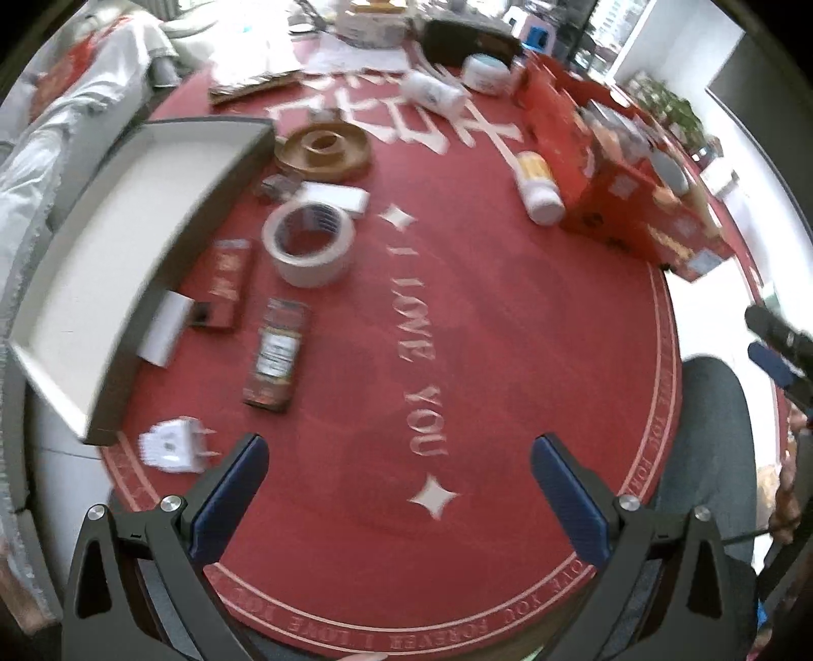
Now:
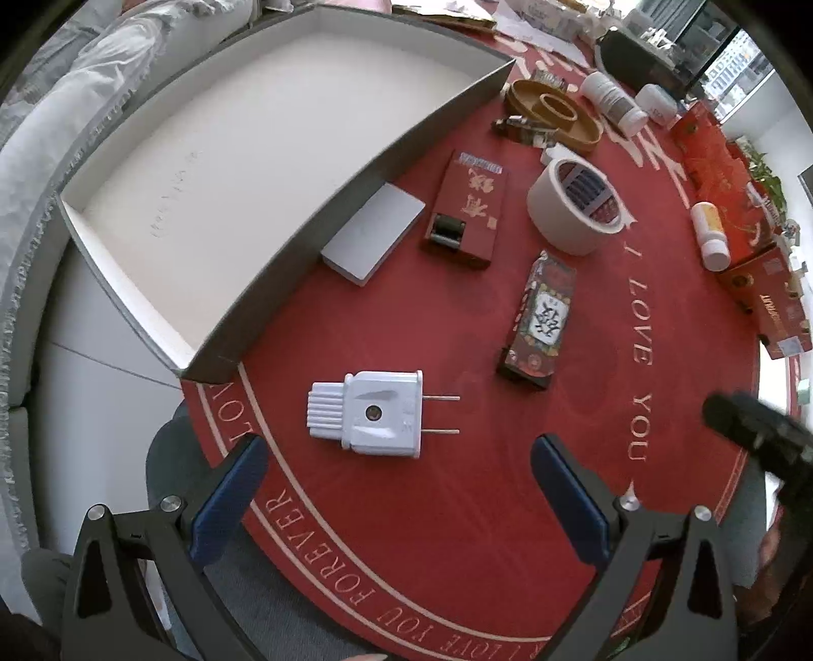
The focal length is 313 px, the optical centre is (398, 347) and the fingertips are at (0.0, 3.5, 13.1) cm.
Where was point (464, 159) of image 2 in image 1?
[216, 246]
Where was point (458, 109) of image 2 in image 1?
[212, 204]
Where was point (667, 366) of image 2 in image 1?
[462, 351]
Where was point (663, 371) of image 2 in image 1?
[456, 358]
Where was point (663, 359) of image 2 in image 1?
[454, 346]
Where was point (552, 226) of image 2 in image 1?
[284, 273]
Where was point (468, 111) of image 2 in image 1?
[236, 192]
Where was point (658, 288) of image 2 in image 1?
[444, 275]
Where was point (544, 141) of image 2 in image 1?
[291, 192]
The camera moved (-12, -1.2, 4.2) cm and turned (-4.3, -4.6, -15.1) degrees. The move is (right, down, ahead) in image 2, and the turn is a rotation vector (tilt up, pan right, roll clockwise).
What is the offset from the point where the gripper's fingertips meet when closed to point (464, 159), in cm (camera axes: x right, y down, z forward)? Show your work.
In image 1: (216, 246)
Lens distortion: too large to triangulate
Depth by eye ≈ 14.3 cm
Right of the camera ≈ 3.5 cm
Down from the camera ≈ -10.1 cm
Offset = (right, down, depth) − fingertips = (3.5, -10.1, 14.3) − (0.0, 3.5, 13.1) = (3.5, -13.6, 1.2) cm
Would closing now pinch that exact spot? no
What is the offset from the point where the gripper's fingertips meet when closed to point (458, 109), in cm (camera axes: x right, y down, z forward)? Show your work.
In image 1: (212, 204)
Lens distortion: too large to triangulate
Depth by eye ≈ 13.7 cm
Right of the camera ≈ 3.4 cm
Down from the camera ≈ -13.5 cm
Offset = (right, down, depth) − fingertips = (3.4, -13.5, 13.7) − (0.0, 3.5, 13.1) = (3.4, -17.0, 0.6) cm
Would closing now pinch that exact spot? no
